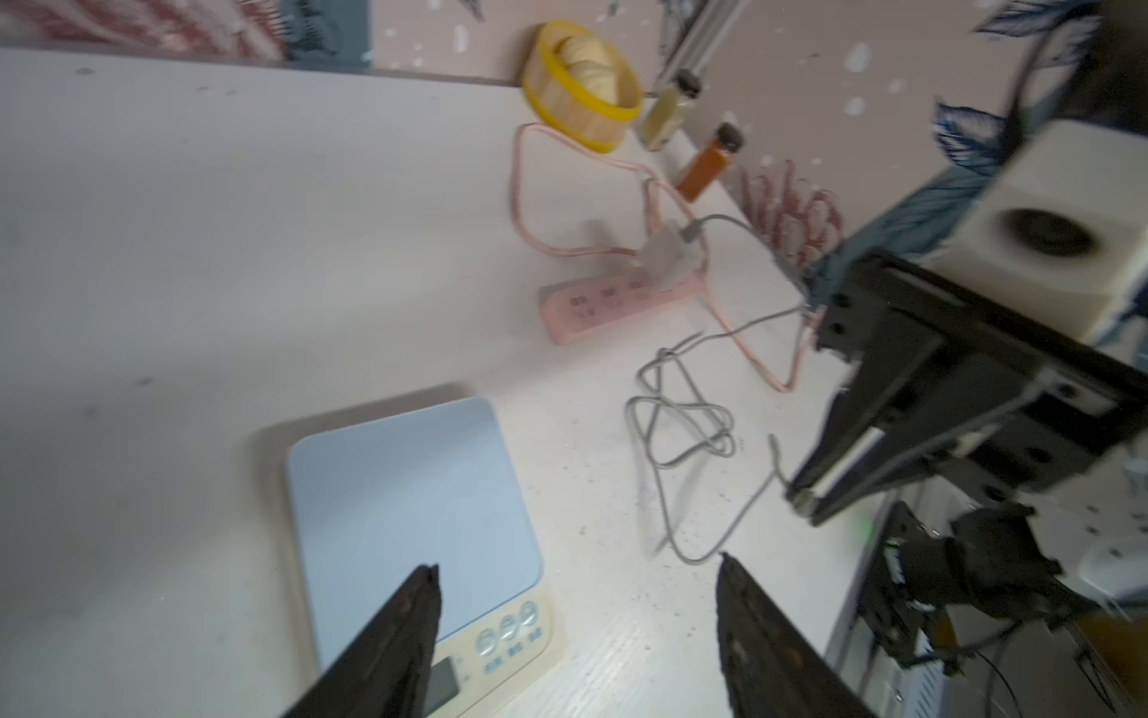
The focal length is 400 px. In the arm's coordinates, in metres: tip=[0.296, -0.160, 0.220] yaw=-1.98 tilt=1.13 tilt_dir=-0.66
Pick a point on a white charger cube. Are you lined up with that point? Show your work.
White charger cube: at (667, 258)
Spot straight below the gripper: (417, 619)
Gap right in the picture ≈ 0.186 m
Gap up in the picture ≈ 0.312 m
Picture right, in the arm's axes = (cos(yaw), sin(yaw)) = (cos(-1.98), sin(-1.98)) = (-0.398, -0.917)
Picture up, in the arm's axes = (-sin(yaw), cos(yaw)) = (0.917, -0.398)
Move = gap right × picture right + gap up × picture up = 0.186 × (-0.398, -0.917) + 0.312 × (0.917, -0.398) = (0.212, -0.295) m
New position = tip + move = (0.296, -0.160) + (0.212, -0.295) = (0.508, -0.455) m
Length of the move = √(0.212² + (-0.295)²) = 0.363 m
Lined up (within 0.02 m)? 0.363 ≥ 0.02, so no
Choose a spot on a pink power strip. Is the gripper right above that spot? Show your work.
Pink power strip: at (614, 304)
Spot straight below the gripper: (417, 619)
Gap right in the picture ≈ 0.138 m
Gap up in the picture ≈ 0.259 m
Picture right, in the arm's axes = (cos(yaw), sin(yaw)) = (cos(-1.98), sin(-1.98)) = (-0.398, -0.917)
Picture up, in the arm's axes = (-sin(yaw), cos(yaw)) = (0.917, -0.398)
Move = gap right × picture right + gap up × picture up = 0.138 × (-0.398, -0.917) + 0.259 × (0.917, -0.398) = (0.183, -0.230) m
New position = tip + move = (0.296, -0.160) + (0.183, -0.230) = (0.479, -0.390) m
Length of the move = √(0.183² + (-0.230)²) = 0.294 m
Lined up (within 0.02 m)? 0.294 ≥ 0.02, so no
